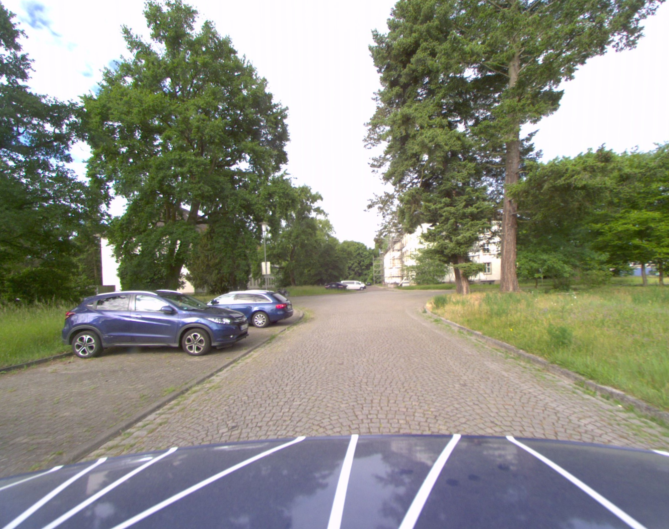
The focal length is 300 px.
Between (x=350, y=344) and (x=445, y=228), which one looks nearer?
(x=350, y=344)

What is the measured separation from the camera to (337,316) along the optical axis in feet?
50.1

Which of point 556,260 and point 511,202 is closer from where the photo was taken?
point 556,260

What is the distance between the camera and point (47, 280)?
25365mm

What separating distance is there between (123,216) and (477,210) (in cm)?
3065

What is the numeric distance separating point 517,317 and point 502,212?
14.6 meters

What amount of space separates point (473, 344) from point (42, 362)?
10536 millimetres

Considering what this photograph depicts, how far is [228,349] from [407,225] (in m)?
15.7

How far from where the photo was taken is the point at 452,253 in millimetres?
18171

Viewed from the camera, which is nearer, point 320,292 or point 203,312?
point 203,312

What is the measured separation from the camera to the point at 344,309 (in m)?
18.7

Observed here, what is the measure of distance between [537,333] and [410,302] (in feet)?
49.8

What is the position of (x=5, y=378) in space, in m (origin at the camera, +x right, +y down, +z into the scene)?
(-6.59, 2.31, 6.46)

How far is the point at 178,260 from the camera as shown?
94.4 feet

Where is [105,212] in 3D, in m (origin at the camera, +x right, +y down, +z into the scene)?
(-14.49, -3.29, 20.74)

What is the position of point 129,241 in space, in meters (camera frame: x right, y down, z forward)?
(-18.35, -1.93, 28.95)

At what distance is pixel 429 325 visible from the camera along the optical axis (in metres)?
11.4

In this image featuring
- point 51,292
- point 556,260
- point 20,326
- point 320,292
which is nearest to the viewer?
point 20,326

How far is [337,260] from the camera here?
76.7 metres

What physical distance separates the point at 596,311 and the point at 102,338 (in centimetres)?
1298

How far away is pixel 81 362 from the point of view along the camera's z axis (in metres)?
7.38

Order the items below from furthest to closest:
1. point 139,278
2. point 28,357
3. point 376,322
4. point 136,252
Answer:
point 136,252, point 139,278, point 376,322, point 28,357

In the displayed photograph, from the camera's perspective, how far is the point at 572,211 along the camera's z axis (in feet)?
52.5
